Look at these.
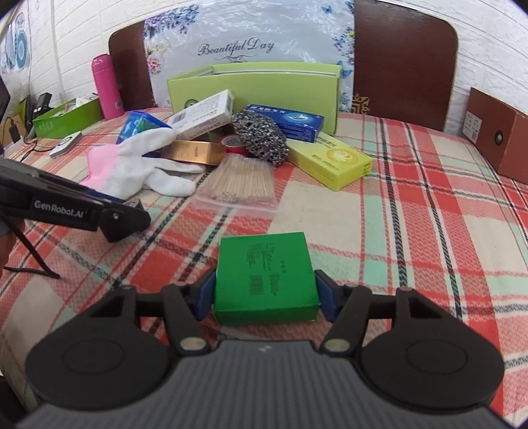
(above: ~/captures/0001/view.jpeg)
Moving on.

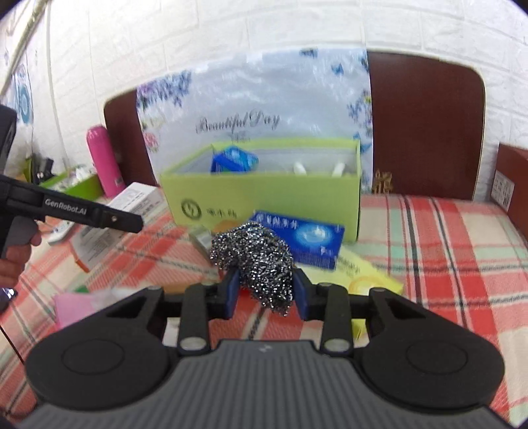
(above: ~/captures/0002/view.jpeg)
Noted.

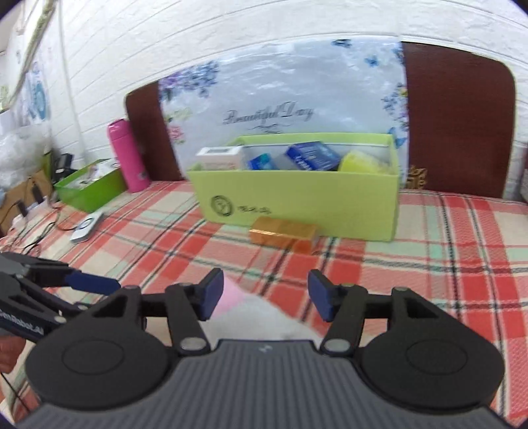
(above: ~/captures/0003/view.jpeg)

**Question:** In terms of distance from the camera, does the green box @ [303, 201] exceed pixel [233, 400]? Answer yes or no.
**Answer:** yes

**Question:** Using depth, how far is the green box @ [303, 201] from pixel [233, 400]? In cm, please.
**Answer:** 25.8cm

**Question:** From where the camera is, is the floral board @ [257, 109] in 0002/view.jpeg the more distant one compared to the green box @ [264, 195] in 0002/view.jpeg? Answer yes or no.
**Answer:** yes

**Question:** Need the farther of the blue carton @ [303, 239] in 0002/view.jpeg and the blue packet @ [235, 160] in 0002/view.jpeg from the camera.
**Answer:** the blue packet

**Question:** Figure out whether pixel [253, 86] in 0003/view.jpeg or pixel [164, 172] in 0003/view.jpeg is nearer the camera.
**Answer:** pixel [253, 86] in 0003/view.jpeg

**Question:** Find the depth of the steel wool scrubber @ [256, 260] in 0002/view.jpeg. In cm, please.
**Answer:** 13.8cm

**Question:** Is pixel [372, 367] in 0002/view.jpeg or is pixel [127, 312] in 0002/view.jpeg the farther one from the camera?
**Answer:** pixel [127, 312] in 0002/view.jpeg

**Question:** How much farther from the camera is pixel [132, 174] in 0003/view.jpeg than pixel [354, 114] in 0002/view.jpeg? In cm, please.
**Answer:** 21.6cm

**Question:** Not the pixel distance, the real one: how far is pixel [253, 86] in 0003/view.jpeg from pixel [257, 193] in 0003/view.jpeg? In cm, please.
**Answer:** 21.4cm

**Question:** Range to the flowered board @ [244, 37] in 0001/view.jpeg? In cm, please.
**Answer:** 40.1cm

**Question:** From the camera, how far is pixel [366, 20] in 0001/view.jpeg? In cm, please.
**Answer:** 31.5cm

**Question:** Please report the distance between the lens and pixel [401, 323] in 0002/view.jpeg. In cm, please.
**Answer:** 6.1cm

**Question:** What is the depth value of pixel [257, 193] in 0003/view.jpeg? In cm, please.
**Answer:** 30.8cm

